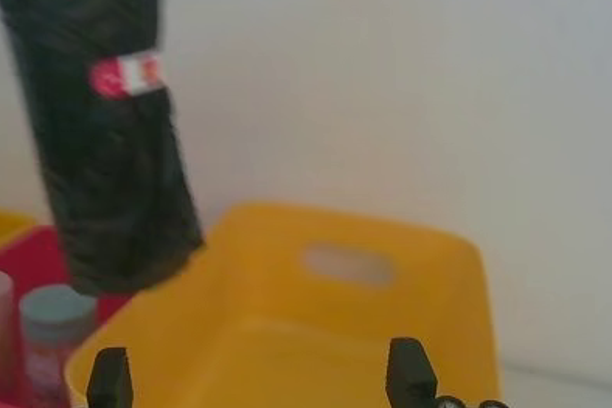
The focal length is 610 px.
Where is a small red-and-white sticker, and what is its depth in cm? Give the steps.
Position in the image: (132, 75)
Opposite edges: (123, 57), (131, 97)
Apparent size = √((131 - 123)² + (97 - 57)²) = 41 px
Real size ≈ 1.1 cm
Distance from the camera = focal length · real size / apparent size = 610 · 1.1 / 41 = 16.4 cm
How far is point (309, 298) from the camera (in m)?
0.533
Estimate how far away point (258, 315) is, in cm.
54.7
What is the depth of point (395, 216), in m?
0.518
